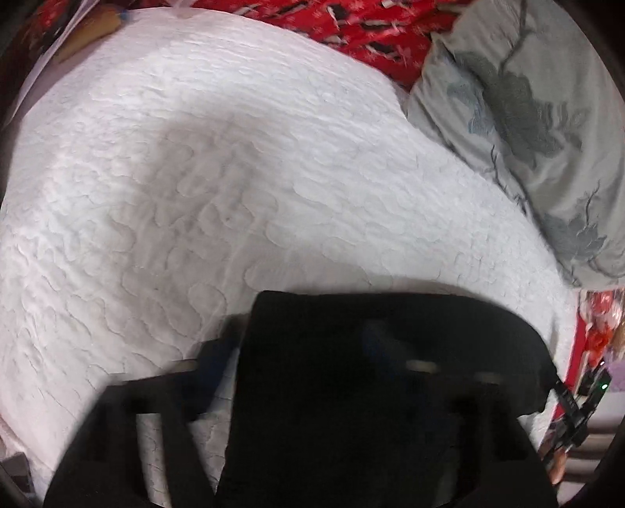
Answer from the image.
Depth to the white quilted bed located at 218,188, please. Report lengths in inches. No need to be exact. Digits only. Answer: 5
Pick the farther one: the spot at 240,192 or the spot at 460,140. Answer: spot at 460,140
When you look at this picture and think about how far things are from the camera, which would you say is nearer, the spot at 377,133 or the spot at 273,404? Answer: spot at 273,404
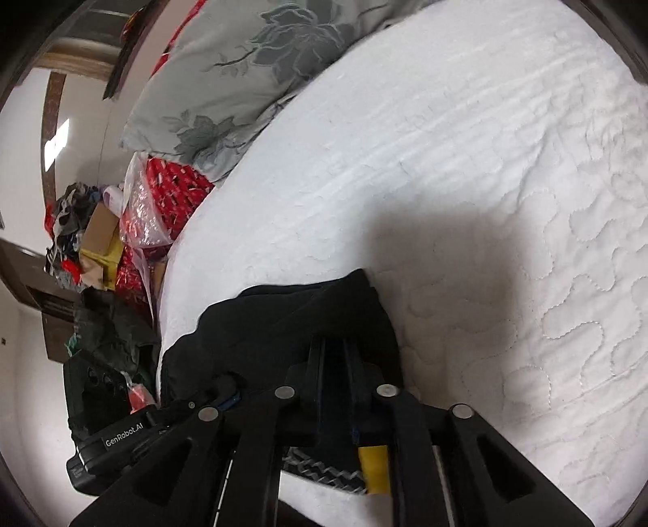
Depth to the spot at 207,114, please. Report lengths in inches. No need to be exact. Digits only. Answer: 13
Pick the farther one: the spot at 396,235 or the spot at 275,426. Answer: spot at 396,235
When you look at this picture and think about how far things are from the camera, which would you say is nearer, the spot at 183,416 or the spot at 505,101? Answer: spot at 505,101
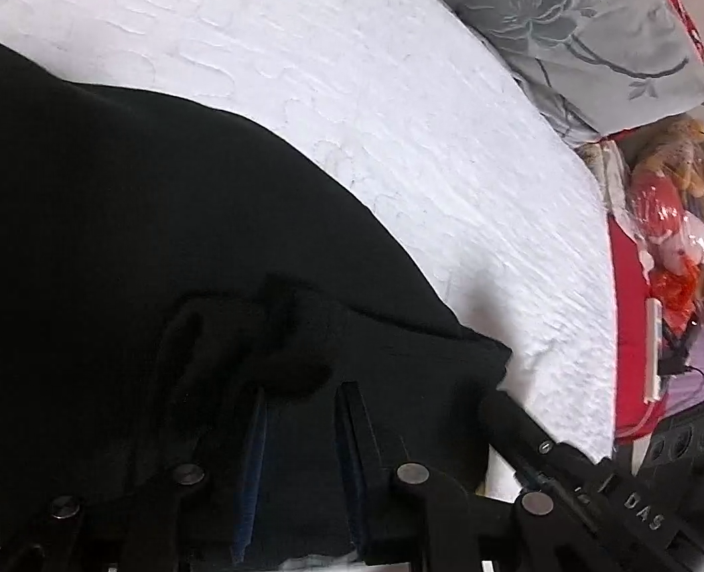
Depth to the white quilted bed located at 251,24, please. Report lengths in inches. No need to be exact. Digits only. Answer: 7
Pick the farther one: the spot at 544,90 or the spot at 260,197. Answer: spot at 544,90
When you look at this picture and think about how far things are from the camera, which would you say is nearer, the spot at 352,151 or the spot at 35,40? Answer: spot at 35,40
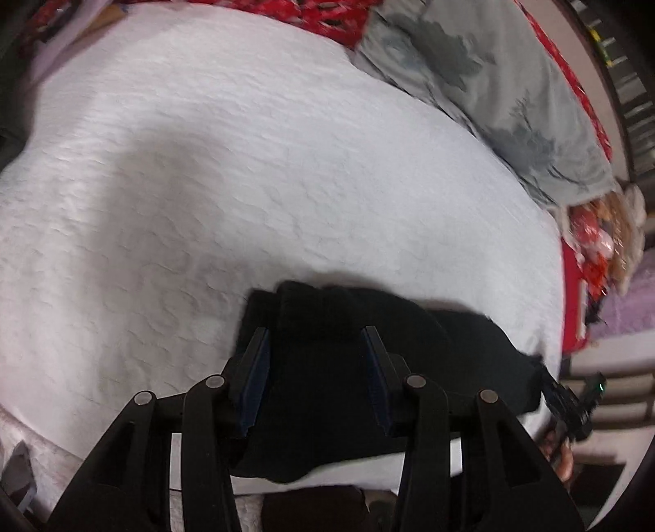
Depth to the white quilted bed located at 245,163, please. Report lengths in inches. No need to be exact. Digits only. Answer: 7
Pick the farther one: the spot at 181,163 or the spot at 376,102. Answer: spot at 376,102
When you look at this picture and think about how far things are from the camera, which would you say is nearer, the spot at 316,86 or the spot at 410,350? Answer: spot at 410,350
